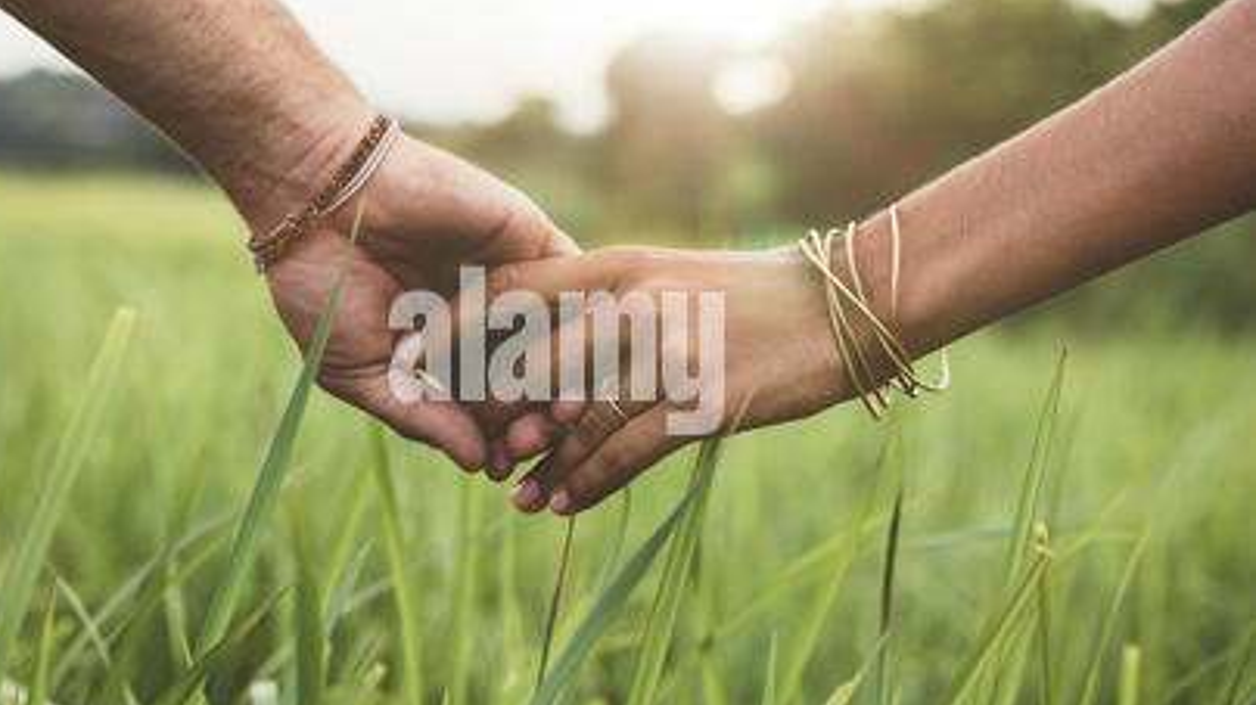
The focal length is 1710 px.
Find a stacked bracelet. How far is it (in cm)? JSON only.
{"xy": [878, 327], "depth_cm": 58.1}
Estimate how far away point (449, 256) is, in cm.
66.7
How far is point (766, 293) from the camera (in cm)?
60.4
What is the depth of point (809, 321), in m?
0.599
